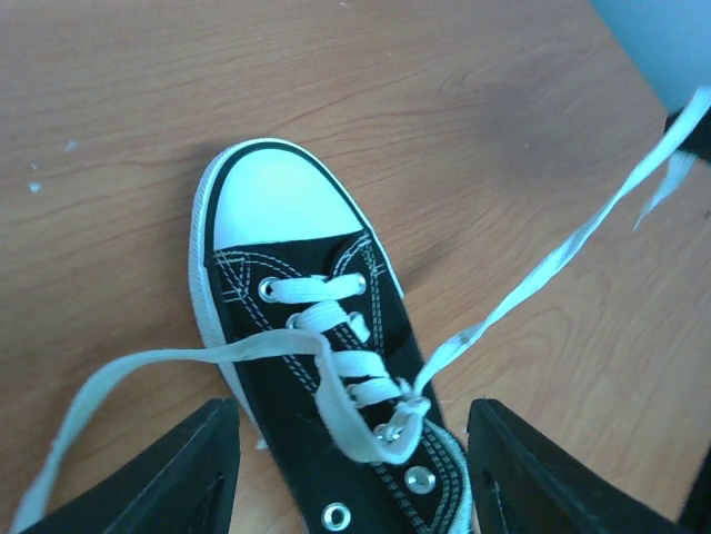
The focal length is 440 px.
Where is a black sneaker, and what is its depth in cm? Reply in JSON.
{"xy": [287, 255], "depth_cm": 17.0}
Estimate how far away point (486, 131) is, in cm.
32.2
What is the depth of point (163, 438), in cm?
7.1
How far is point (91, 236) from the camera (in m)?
0.18
